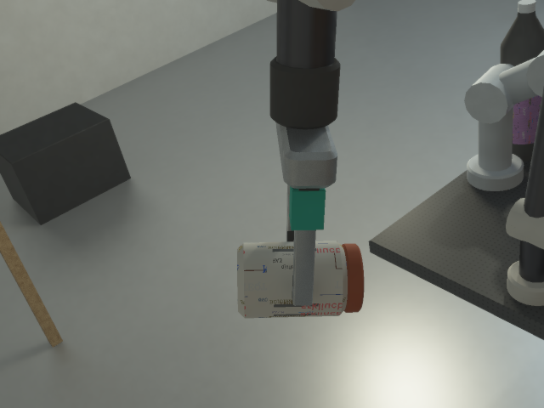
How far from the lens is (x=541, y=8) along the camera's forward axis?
396.1cm

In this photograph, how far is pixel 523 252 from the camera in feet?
2.929

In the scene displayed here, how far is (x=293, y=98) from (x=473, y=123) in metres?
2.591

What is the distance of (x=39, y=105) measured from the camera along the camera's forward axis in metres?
3.901

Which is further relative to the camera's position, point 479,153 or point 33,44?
point 33,44

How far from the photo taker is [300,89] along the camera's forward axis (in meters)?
0.460

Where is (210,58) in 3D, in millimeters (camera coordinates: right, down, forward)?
(-441, -1044, 4375)

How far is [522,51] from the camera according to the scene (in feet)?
3.677

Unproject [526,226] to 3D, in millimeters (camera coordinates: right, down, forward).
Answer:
(357, 32, 857)

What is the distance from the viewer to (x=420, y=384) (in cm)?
169.8

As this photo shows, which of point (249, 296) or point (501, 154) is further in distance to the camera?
point (501, 154)

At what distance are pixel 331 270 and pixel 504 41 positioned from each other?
806 mm

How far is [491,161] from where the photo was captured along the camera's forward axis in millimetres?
1160

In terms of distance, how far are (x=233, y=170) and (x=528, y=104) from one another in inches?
74.01

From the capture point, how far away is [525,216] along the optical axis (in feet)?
2.820

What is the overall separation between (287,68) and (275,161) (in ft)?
8.096

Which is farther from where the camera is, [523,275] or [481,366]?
[481,366]
